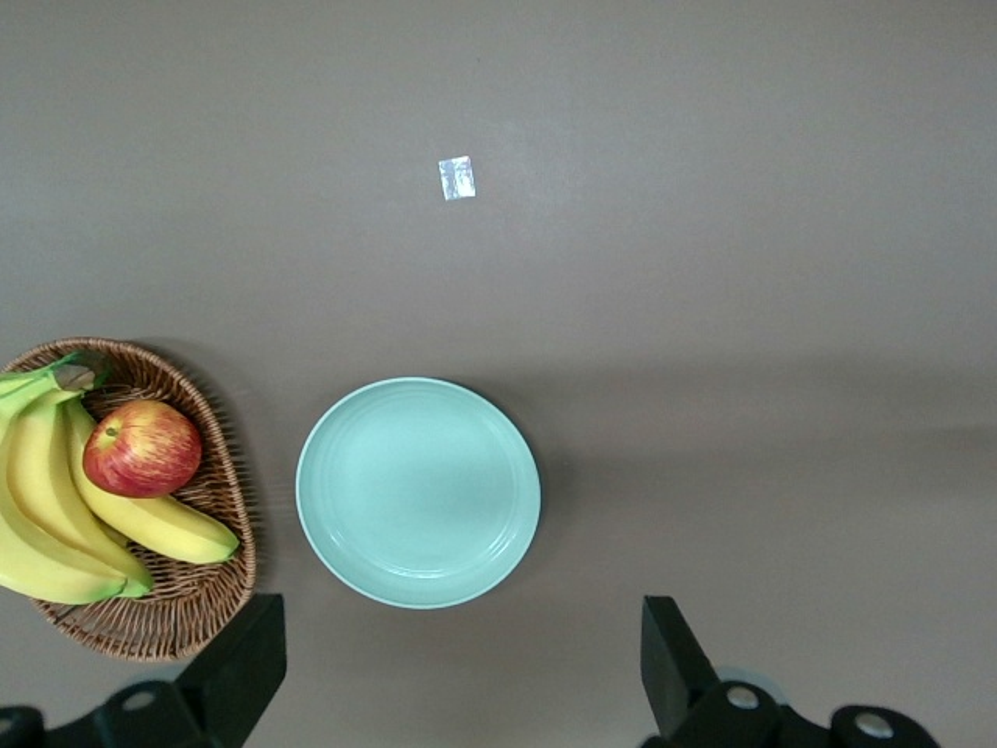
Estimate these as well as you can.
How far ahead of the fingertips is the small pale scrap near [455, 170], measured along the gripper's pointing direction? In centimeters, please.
31.6
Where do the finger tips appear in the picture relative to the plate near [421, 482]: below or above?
below
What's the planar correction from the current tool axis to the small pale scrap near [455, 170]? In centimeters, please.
left: 2.7, then up: 19.6
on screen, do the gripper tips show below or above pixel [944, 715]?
above
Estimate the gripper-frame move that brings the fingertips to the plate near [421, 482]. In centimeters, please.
left: 5.9, then down: 5.3, then forward: 34.0
